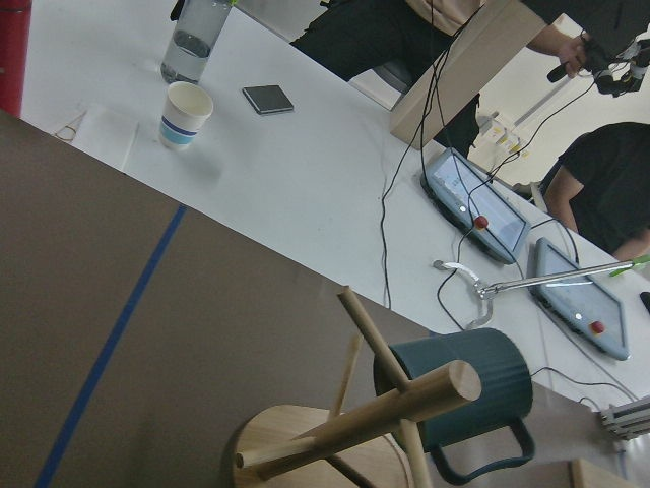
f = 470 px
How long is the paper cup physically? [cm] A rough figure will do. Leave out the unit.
11
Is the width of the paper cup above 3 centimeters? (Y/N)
Y.
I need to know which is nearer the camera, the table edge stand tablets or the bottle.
bottle
